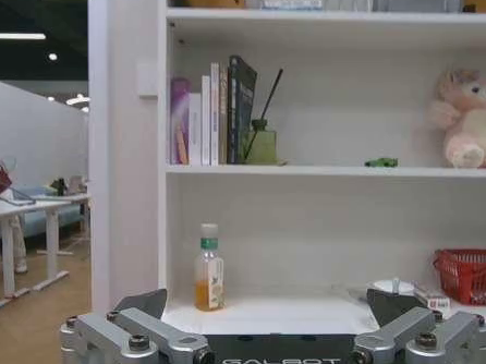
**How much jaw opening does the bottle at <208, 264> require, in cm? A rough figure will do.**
6 cm.

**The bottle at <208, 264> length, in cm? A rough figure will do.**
21 cm.

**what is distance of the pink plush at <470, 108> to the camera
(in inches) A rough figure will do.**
44 in.

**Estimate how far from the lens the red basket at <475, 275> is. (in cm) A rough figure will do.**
106 cm.

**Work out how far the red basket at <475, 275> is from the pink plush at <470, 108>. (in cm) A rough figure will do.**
43 cm.

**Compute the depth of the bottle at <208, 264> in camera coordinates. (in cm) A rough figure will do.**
101 cm.

